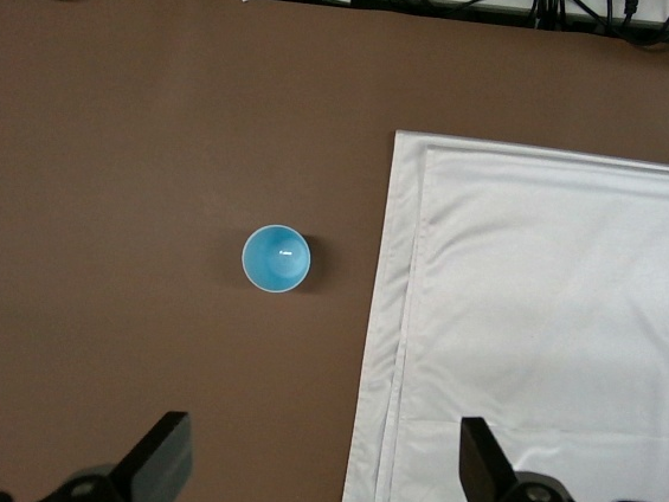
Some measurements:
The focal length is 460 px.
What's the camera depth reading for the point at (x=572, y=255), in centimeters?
57.7
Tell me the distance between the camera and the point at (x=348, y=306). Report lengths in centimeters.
59.4
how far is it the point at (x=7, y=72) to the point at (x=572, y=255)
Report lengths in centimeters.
77.4
